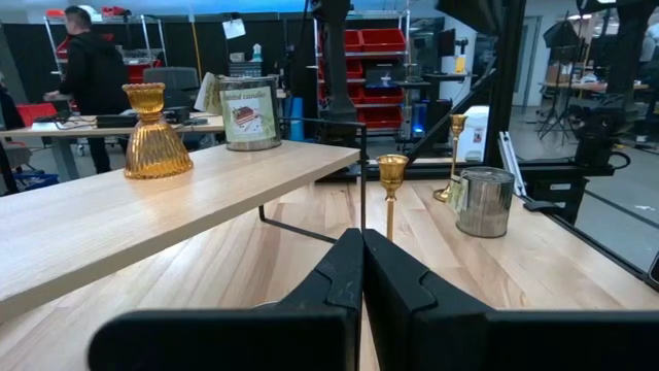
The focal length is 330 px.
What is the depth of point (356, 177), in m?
0.76
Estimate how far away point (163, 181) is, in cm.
32.4
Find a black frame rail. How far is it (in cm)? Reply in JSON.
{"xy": [362, 174], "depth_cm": 44.9}
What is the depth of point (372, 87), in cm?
321.0
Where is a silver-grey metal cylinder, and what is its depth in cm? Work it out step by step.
Location: (484, 214)
Edge pixels: (467, 200), (510, 204)
Size in pixels = √((510 - 467)² + (204 - 200)²) = 43 px
Real size ≈ 6.3 cm
Depth = focal length × real size / size in pixels = 330 × 6.3 / 43 = 48.3 cm
